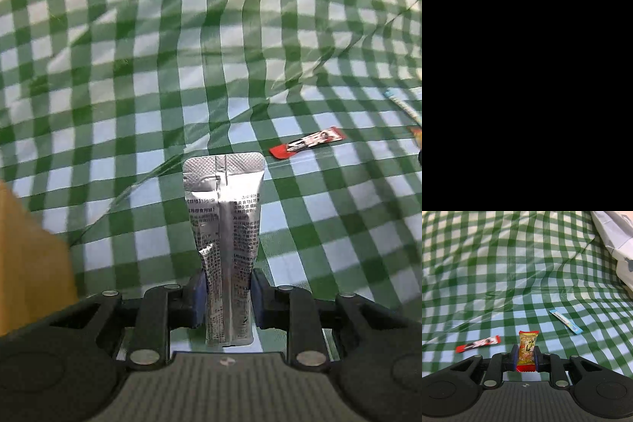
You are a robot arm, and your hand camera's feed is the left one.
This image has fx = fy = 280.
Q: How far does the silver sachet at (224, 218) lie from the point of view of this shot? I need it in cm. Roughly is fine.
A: 13
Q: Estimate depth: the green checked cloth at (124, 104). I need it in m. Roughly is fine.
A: 0.34
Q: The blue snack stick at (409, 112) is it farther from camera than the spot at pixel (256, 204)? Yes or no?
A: yes
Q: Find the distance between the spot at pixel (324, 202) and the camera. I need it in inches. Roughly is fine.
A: 11
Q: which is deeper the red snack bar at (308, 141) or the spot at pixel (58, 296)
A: red snack bar at (308, 141)
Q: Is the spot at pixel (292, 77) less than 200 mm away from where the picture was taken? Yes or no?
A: no
